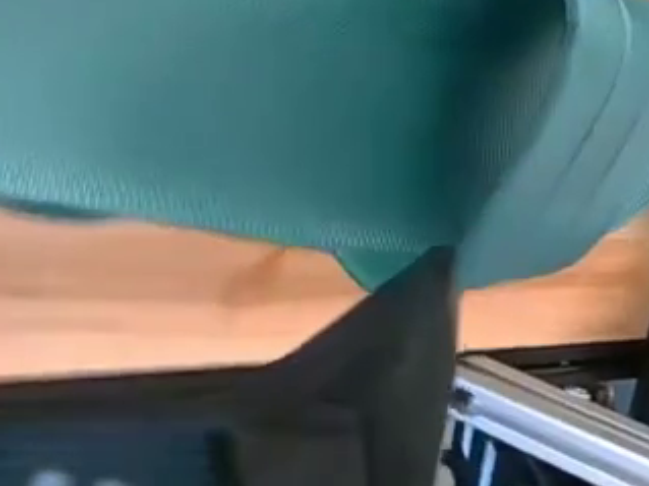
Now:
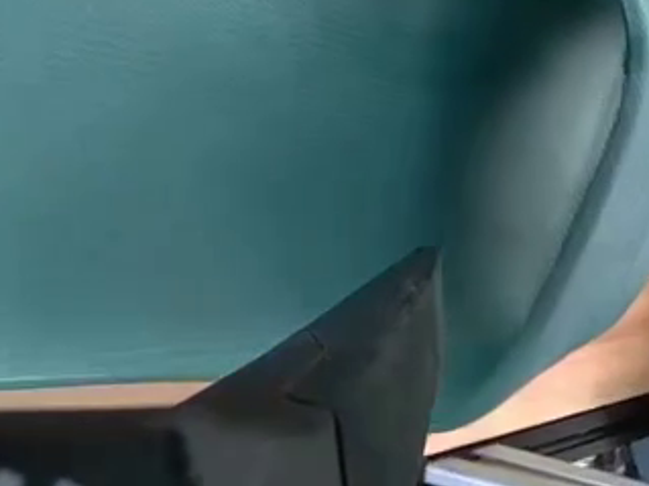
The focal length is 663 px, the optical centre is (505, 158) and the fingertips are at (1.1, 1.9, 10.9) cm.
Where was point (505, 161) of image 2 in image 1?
[502, 116]
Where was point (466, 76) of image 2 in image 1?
[466, 45]
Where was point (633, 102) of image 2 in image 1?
[561, 80]
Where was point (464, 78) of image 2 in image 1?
[464, 47]
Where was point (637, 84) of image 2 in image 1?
[565, 66]
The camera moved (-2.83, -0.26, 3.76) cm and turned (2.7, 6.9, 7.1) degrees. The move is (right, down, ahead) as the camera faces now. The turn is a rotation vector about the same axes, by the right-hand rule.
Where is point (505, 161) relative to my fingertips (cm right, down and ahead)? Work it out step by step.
Match in image 1: (502, 116)
Lens distortion: small
With the camera's turn undone = (502, 116) rotated by (-2.7, -6.9, -7.1) degrees = (419, 153)
Shift in x = 419 − 505 = -86 px
Pixels from centre = 419 − 505 = -86 px
Depth = (focal length × move right − pixels from centre × move ahead) / shift = (663 × (-2.83) − (-86) × 3.76) / (-86) = (-1876.29 − (-323.36)) / (-86) = -1552.93 / (-86) = 18.1 cm
Right of the camera = (x − centre x) × depth / focal length = (505 − 505) × 18.1 / 663 = 0.0 cm
Down from the camera = (y − centre y) × depth / focal length = (161 − 158) × 18.1 / 663 = 0.1 cm
From the fingertips = (right, down, depth) − fingertips = (0.0, 0.1, 18.1) − (1.1, 1.9, 10.9) = (-1.1, -1.8, 7.2) cm
Between the fingers? no
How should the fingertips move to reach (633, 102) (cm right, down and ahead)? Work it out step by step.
Match in image 1: (561, 80)
Lens distortion: small
With the camera's turn undone = (561, 80) rotated by (-2.7, -6.9, -7.1) degrees = (473, 110)
Shift in x = 473 − 633 = -160 px
Pixels from centre = 473 − 505 = -32 px
Depth = (focal length × move right − pixels from centre × move ahead) / shift = (663 × (-2.83) − (-32) × 3.76) / (-160) = (-1876.29 − (-120.32)) / (-160) = -1755.97 / (-160) = 11.0 cm
Right of the camera = (x − centre x) × depth / focal length = (633 − 505) × 11.0 / 663 = 2.1 cm
Down from the camera = (y − centre y) × depth / focal length = (102 − 158) × 11.0 / 663 = -0.9 cm
From the fingertips = (right, down, depth) − fingertips = (2.1, -0.9, 11.0) − (1.1, 1.9, 10.9) = (1.0, -2.8, 0.1) cm
Between the fingers? no
